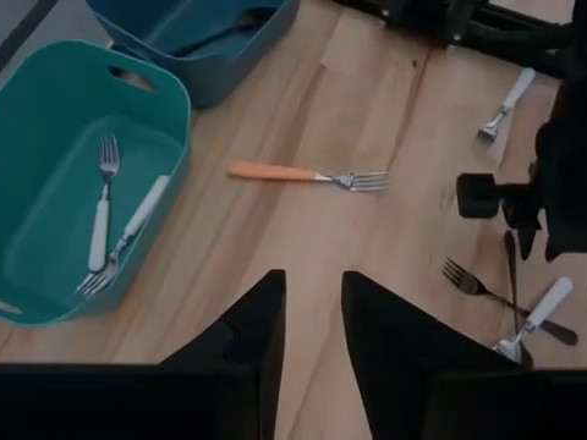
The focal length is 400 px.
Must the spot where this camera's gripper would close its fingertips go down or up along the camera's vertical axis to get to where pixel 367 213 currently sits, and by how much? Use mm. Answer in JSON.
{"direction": "up", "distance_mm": 28}

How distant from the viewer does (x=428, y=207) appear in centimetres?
50.4

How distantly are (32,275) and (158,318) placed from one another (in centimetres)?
15.4

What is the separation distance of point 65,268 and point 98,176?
11.8 centimetres

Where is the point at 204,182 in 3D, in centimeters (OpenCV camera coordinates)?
(-11.2, -4.7, 49.6)

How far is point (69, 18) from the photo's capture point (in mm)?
1600

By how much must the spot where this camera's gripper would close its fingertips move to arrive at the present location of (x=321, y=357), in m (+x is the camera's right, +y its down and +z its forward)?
(0.023, 0.132, 0.328)

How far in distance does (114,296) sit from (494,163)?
497mm

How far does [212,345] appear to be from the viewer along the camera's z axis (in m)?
0.064

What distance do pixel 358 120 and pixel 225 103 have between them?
18.2cm

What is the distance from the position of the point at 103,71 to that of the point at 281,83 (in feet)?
0.748

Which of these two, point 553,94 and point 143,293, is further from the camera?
point 553,94

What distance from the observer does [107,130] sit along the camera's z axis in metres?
0.505

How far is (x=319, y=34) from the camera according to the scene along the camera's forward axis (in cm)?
58.2

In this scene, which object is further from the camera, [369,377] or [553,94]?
[553,94]

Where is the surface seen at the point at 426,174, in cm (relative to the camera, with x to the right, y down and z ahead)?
(17.2, -6.0, 52.0)

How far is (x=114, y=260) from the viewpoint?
0.452 m

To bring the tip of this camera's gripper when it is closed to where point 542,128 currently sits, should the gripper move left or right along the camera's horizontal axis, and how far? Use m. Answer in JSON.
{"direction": "right", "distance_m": 0.212}

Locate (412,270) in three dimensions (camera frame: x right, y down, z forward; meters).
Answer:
(0.142, 0.061, 0.477)

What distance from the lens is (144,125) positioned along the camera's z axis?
504 millimetres

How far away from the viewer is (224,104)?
534 mm

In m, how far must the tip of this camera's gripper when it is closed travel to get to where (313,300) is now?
0.356

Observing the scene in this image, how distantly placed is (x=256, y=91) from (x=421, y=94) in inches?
9.09

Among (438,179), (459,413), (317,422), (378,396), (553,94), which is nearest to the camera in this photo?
(459,413)

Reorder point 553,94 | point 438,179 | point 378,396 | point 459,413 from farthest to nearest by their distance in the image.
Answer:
point 553,94, point 438,179, point 378,396, point 459,413

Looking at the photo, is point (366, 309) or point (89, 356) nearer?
point (366, 309)

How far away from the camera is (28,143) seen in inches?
16.99
